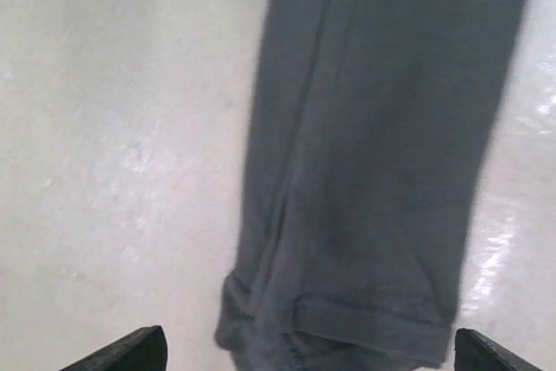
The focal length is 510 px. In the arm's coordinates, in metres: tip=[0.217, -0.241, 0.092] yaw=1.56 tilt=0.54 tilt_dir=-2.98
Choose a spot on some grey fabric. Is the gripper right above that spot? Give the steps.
Grey fabric: at (391, 36)
Where the gripper would land: (334, 253)
Gap right in the picture ≈ 0.020 m
Gap up in the picture ≈ 0.087 m
Picture right, in the arm's axes = (cos(yaw), sin(yaw)) = (cos(1.56), sin(1.56)) = (0.011, 1.000)
Picture up, in the arm's axes = (-sin(yaw), cos(yaw)) = (-1.000, 0.011)
Move = gap right * picture right + gap up * picture up = 0.020 * (0.011, 1.000) + 0.087 * (-1.000, 0.011) = (-0.087, 0.021) m
Target = tip + move = (0.217, -0.241) + (-0.087, 0.021) = (0.130, -0.220) m
Length of the move = sqrt((-0.087)^2 + 0.021^2) = 0.089 m
Lined up (within 0.02 m)? 0.089 >= 0.02, so no
